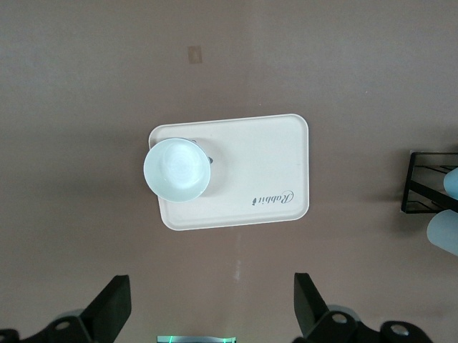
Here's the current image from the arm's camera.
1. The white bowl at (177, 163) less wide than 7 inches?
Yes.
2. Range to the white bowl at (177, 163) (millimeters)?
534 millimeters.
